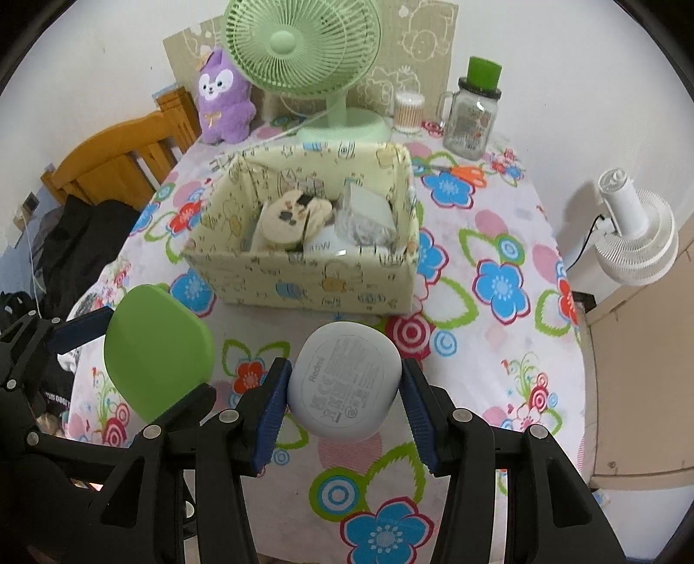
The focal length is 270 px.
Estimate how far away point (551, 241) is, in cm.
31.4
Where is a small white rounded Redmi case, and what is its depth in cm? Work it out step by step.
Pixel: (345, 382)
Endpoints: (296, 359), (391, 405)
Span in pixels = √((391 − 296)² + (405 − 359)²) = 106 px
True span ≈ 4.4 cm
Distance from the camera = focal length × true span ÷ span in pixels = 270 × 4.4 ÷ 106 = 11.2 cm
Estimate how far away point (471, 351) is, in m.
0.253
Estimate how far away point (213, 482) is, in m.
0.048
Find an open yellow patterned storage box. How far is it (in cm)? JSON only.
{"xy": [304, 278], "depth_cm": 21.1}
